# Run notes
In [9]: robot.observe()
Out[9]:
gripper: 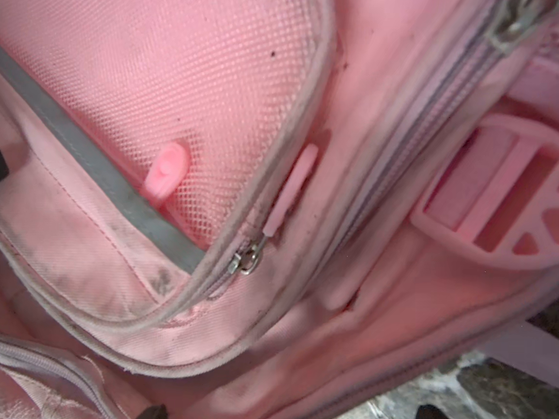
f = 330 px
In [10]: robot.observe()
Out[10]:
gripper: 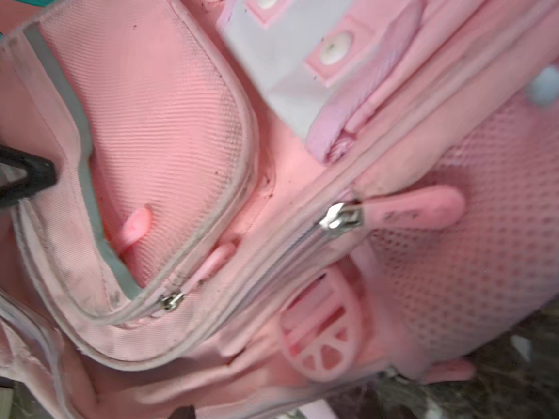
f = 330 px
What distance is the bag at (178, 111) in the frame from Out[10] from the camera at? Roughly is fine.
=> approx. 18 cm
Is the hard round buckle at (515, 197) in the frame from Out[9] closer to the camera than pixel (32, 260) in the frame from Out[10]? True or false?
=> true
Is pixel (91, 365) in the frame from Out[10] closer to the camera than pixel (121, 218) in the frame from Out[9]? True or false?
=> false
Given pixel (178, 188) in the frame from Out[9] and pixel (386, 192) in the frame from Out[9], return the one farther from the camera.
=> pixel (178, 188) in the frame from Out[9]
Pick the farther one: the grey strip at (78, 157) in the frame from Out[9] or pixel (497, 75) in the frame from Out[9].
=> the grey strip at (78, 157) in the frame from Out[9]
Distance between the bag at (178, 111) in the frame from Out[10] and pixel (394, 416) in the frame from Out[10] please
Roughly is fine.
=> approx. 16 cm
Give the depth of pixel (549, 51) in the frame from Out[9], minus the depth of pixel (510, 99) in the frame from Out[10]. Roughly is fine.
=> -2 cm
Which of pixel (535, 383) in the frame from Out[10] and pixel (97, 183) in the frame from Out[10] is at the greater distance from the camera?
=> pixel (97, 183) in the frame from Out[10]
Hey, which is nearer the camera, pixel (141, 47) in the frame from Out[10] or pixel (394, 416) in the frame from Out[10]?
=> pixel (394, 416) in the frame from Out[10]
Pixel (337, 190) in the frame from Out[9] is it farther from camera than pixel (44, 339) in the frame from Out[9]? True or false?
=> false
